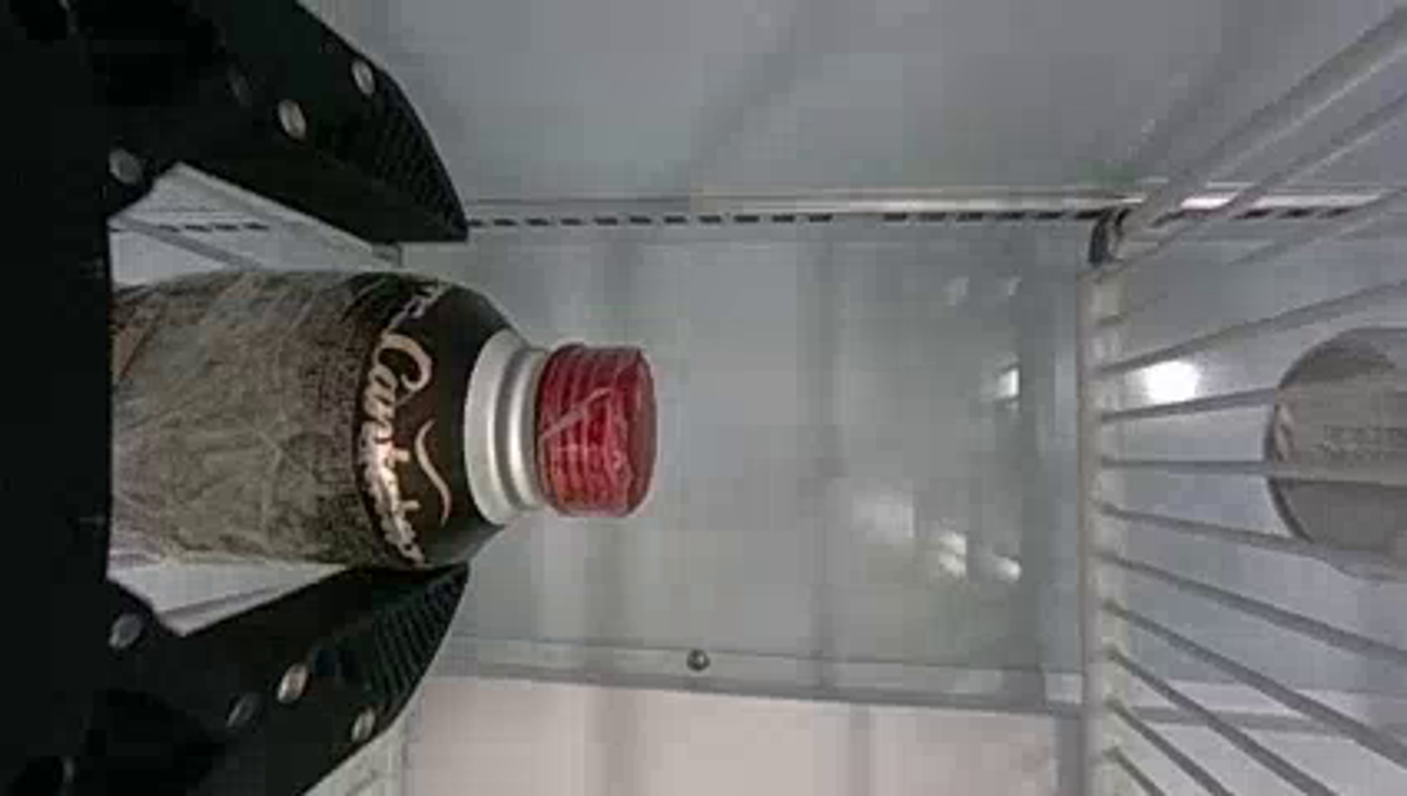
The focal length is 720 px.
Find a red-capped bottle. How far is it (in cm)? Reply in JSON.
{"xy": [350, 422], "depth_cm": 13.5}
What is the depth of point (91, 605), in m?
0.077
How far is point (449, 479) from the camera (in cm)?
14.2
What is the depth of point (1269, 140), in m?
0.175
